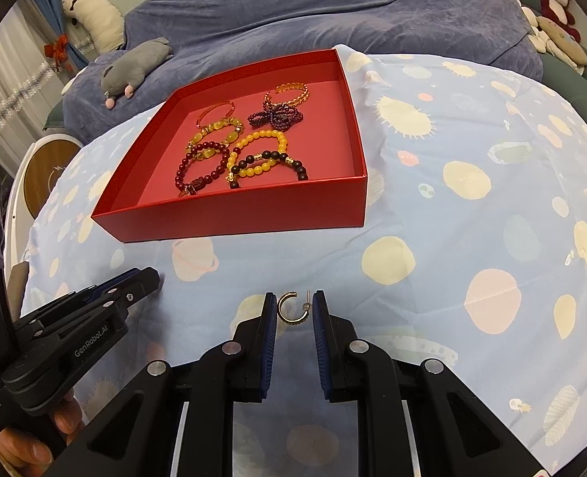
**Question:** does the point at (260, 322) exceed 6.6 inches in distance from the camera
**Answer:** No.

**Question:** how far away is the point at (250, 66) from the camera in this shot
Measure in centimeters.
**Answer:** 26.9 centimeters.

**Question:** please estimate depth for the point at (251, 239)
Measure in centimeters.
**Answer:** 18.1 centimeters.

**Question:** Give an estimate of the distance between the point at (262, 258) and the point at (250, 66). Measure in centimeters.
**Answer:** 26.6 centimeters.

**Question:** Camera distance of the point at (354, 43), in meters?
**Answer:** 0.598 meters.

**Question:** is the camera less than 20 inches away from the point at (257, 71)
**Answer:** Yes.

